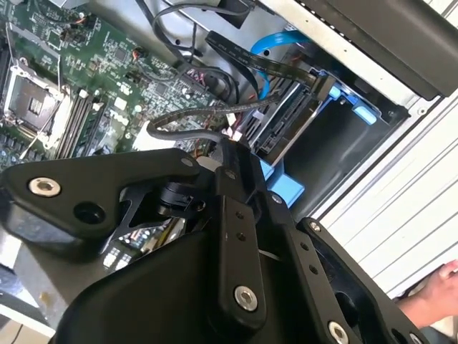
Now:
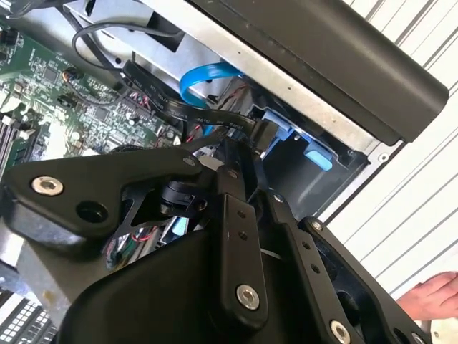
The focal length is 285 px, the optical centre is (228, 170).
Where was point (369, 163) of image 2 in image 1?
[409, 116]
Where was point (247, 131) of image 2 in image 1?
[309, 85]
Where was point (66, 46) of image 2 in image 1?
[135, 29]
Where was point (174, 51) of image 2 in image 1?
[238, 27]
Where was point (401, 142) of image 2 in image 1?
[439, 97]
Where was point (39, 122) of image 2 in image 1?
[107, 96]
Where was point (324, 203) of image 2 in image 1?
[367, 155]
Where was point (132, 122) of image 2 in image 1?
[187, 97]
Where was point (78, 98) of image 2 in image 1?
[142, 75]
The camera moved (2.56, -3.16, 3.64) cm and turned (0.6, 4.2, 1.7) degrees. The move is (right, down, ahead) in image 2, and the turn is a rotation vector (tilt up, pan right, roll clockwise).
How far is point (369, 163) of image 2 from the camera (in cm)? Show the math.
Match in image 1: (409, 116)
Lens distortion: small
With the camera's turn undone = (409, 116) rotated by (-0.6, -4.2, -1.7) degrees = (379, 116)
Parallax in y = 116 - 163 = -47 px
Pixels from centre = 116 - 170 = -54 px
Depth = (focal length * move down - pixels from centre * move ahead) / parallax = (285 * (-3.16) - (-54) * 3.64) / (-47) = (-900.6 - (-196.56)) / (-47) = -704.04 / (-47) = 15.0 cm
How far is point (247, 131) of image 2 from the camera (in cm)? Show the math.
Match in image 1: (309, 85)
Lens distortion: small
With the camera's turn undone = (309, 85) rotated by (-0.6, -4.2, -1.7) degrees = (284, 88)
Parallax in y = 88 - 131 = -43 px
Pixels from centre = 88 - 170 = -82 px
Depth = (focal length * move down - pixels from centre * move ahead) / parallax = (285 * (-3.16) - (-82) * 3.64) / (-43) = (-900.6 - (-298.48)) / (-43) = -602.12 / (-43) = 14.0 cm
